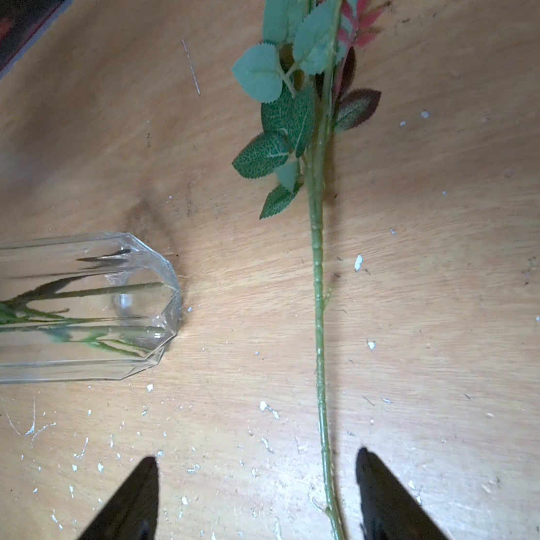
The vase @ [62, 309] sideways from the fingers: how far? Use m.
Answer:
left by 0.118
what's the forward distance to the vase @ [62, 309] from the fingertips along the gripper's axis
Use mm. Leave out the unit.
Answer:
111
